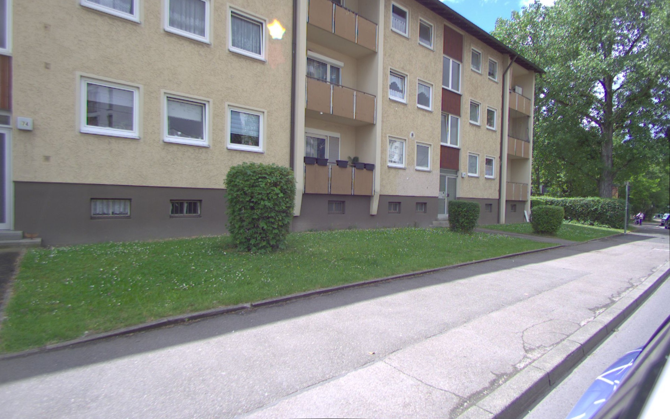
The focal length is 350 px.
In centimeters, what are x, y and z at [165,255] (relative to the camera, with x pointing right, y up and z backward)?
(-307, -89, -644)

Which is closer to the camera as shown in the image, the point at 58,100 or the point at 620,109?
the point at 58,100

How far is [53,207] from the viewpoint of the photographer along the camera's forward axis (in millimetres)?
7674

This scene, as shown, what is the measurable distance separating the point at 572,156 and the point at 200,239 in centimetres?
3114

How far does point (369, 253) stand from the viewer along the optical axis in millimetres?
7945

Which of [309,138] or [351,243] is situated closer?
[351,243]

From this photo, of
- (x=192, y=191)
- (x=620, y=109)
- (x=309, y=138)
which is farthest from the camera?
(x=620, y=109)

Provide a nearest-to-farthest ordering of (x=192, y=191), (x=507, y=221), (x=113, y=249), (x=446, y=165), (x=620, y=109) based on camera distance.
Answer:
(x=113, y=249) → (x=192, y=191) → (x=446, y=165) → (x=507, y=221) → (x=620, y=109)

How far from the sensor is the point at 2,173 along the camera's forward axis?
23.8ft

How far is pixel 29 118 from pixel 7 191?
5.05 ft

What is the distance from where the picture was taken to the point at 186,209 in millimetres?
9625

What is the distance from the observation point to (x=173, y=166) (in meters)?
9.23

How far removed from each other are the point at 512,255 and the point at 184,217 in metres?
8.86

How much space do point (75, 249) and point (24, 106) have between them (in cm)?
330

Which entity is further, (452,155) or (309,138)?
(452,155)

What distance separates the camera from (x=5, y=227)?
24.1 feet

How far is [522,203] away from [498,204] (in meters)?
3.46

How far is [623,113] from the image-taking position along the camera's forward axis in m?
26.7

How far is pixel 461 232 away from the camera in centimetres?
1267

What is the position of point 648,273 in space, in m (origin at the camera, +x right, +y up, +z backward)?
(6.89, -1.42, -7.51)

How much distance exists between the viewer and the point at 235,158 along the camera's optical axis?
10.3 m

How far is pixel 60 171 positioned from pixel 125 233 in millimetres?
1873

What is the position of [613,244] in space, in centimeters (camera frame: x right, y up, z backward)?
(1050, -140, -1283)
